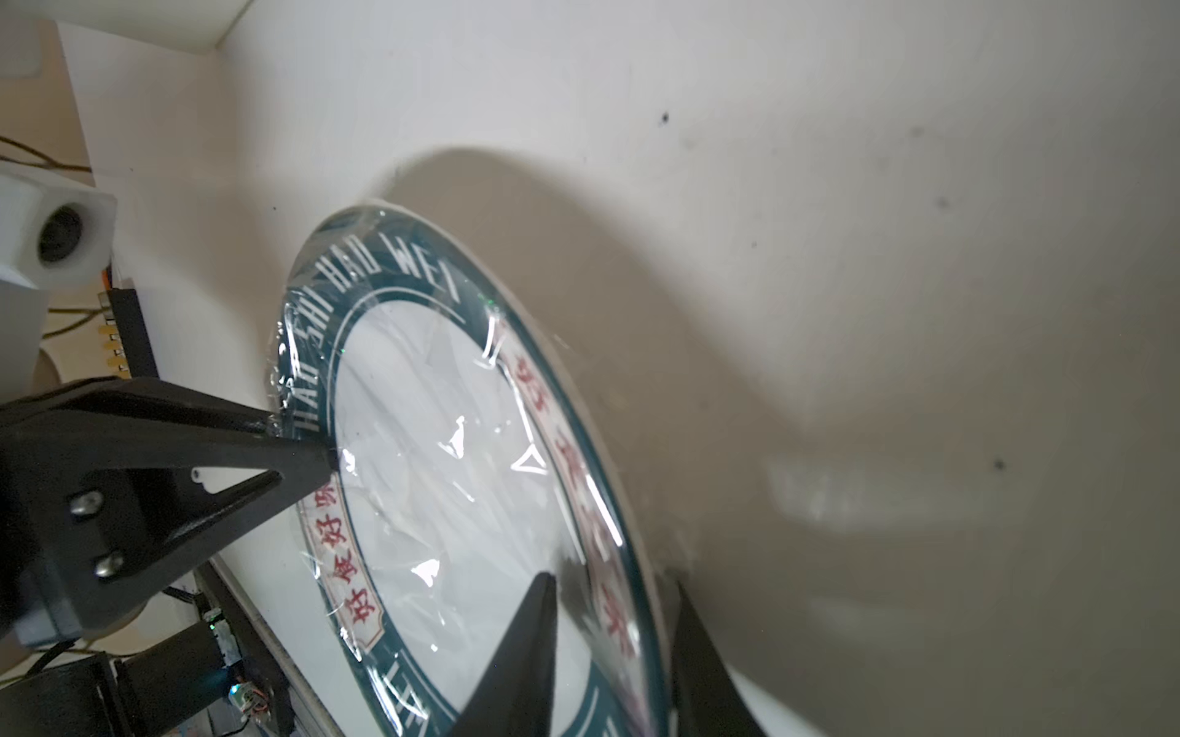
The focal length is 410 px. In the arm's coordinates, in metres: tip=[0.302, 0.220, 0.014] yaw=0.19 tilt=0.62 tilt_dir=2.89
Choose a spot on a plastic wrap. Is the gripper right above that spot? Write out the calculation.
Plastic wrap: pixel (469, 497)
Spot straight below the gripper: (596, 599)
Error right in the image ≈ -0.042 m
Error up in the image ≈ 0.011 m
Image right, in the arm's axes = (cos(yaw), sin(yaw)) = (cos(0.19), sin(0.19)) = (0.982, 0.189)
Image up, in the arm's axes = (-sin(yaw), cos(yaw)) = (-0.189, 0.982)
Move = error right · image right + error up · image up = -0.042 · (0.982, 0.189) + 0.011 · (-0.189, 0.982) = (-0.043, 0.003) m
New position = tip + move = (0.302, 0.220) + (-0.043, 0.003) = (0.259, 0.223) m
Distance to move = √((-0.043)² + 0.003²) = 0.043 m
Lined up (within 0.02 m)? 0.043 ≥ 0.02, so no
